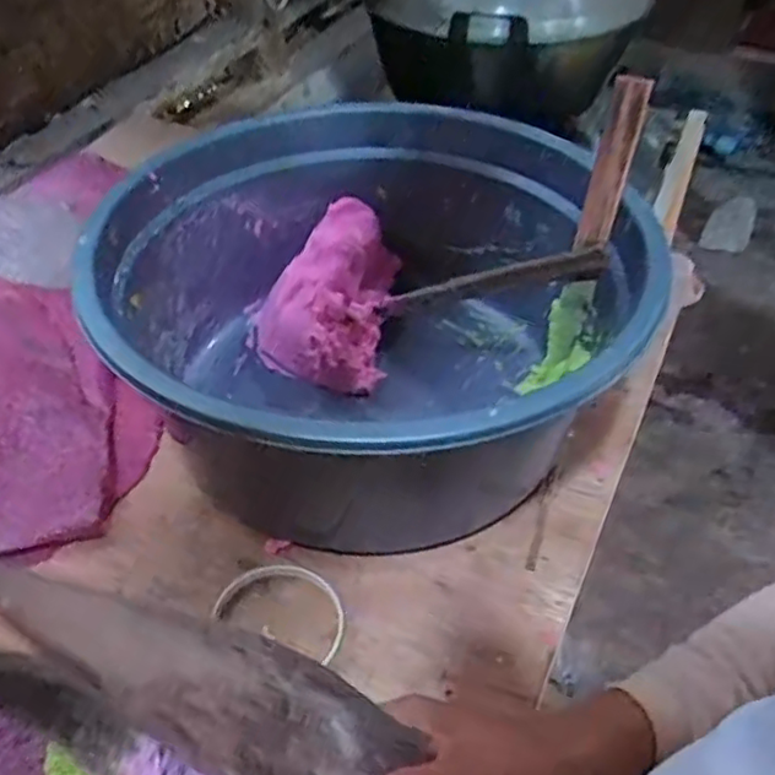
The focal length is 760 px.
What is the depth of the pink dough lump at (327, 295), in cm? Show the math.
Edge pixels: (347, 196), (347, 394)
Real size ≈ 18.2 cm
Size in pixels = 394 - 196 = 198 px
Depth = focal length · real size / size in pixels = 760 · 18.2 / 198 = 69.9 cm
